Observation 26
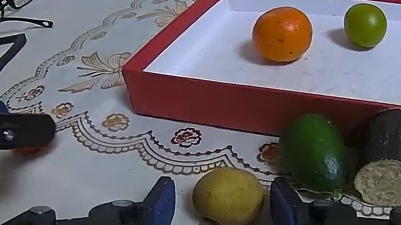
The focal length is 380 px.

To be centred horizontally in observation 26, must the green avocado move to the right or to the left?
left
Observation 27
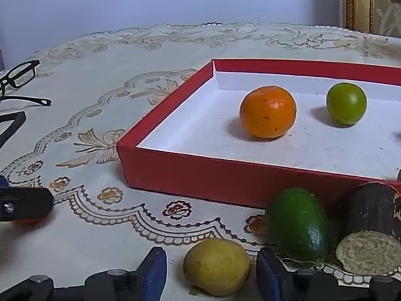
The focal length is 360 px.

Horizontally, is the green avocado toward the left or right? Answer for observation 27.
right
